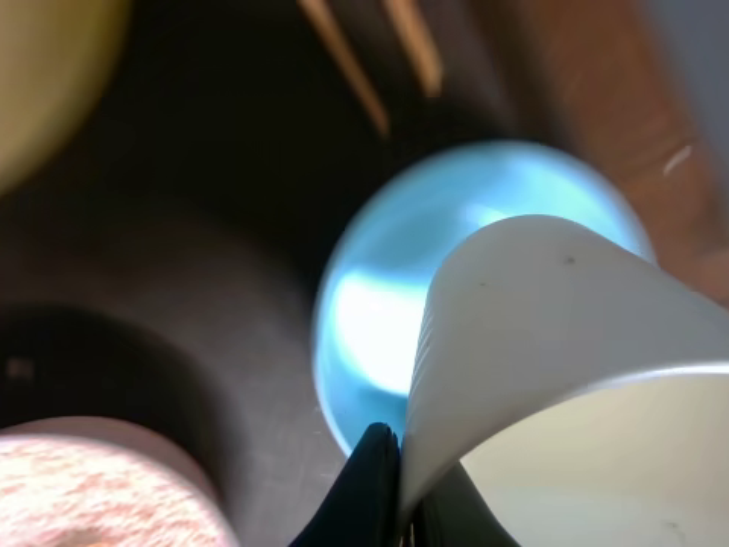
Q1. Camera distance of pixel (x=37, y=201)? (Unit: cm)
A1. 16.8 cm

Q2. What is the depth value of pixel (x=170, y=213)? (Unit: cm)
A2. 17.6 cm

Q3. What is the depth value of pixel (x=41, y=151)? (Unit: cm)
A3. 16.7 cm

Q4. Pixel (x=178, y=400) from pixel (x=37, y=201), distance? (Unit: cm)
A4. 8.1 cm

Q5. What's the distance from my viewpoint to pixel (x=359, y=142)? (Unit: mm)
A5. 187 mm

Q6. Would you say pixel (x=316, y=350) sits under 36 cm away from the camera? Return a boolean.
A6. True

